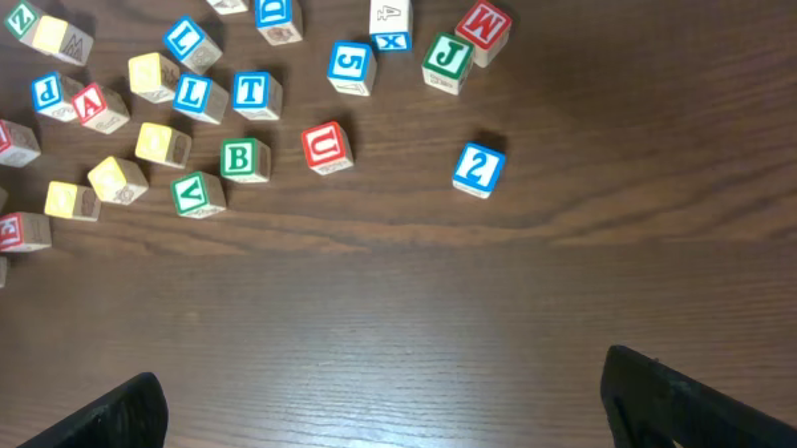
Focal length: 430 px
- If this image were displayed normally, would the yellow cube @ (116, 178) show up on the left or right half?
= left
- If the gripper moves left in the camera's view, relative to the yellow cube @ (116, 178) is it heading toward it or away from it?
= toward it
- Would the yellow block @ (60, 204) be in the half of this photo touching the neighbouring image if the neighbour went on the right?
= no
